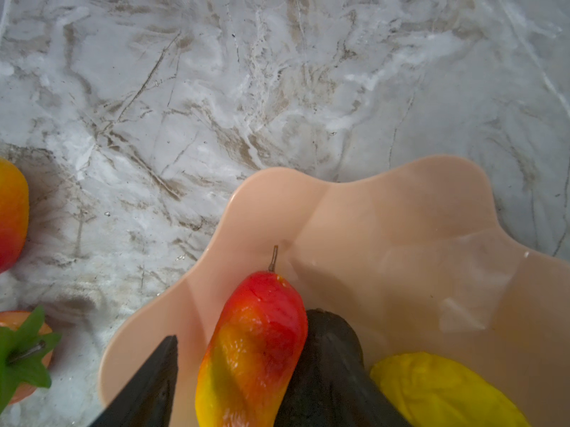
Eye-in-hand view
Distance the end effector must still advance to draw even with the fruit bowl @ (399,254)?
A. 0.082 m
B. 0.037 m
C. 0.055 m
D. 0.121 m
C
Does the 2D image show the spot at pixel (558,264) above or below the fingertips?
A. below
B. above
B
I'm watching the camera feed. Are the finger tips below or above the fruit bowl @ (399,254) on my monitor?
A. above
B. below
B
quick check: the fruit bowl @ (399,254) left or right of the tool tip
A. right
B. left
A
